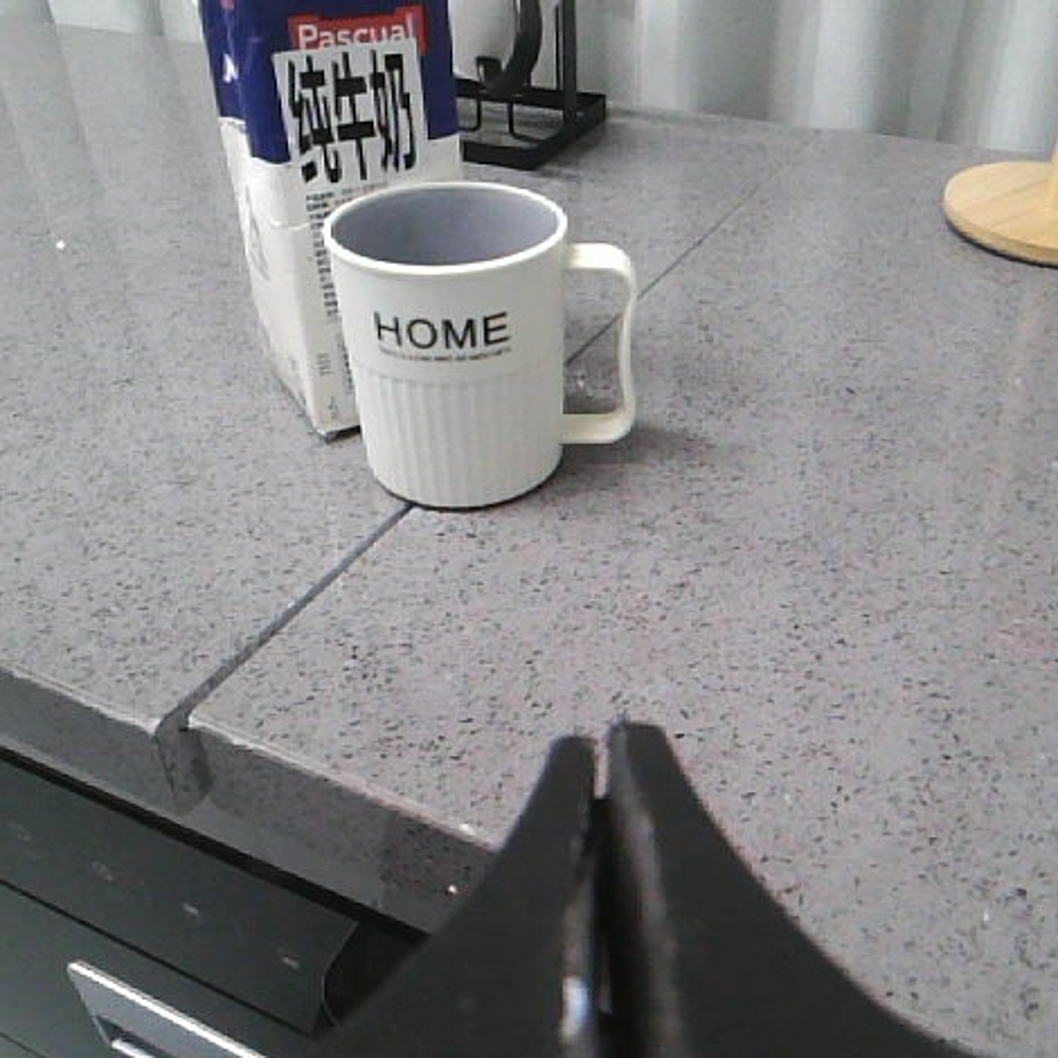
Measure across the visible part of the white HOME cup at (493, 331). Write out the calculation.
Physical span ≈ 11.4 cm
Endpoints: (465, 183), (524, 492)
Span in pixels = √((524 - 465)² + (492 - 183)²) = 315 px
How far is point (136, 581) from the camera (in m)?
0.374
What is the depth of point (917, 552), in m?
0.386
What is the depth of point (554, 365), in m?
0.394
